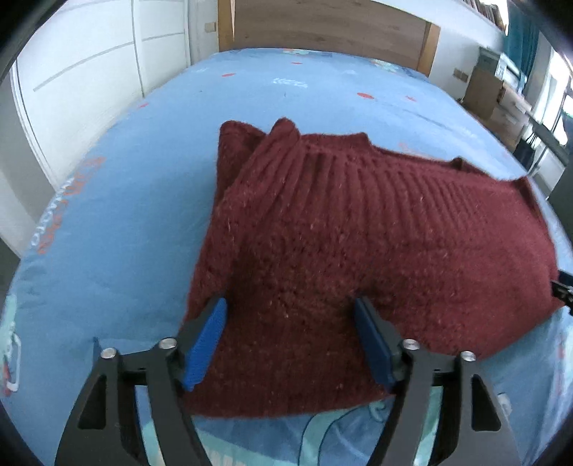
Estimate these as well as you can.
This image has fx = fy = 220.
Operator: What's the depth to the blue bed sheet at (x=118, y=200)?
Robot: 7.3 inches
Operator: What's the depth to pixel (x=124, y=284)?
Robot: 5.3 inches
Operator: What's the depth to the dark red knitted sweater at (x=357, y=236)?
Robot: 4.9 inches
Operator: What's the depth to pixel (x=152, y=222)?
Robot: 6.6 inches
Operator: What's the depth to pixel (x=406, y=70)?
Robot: 38.6 inches
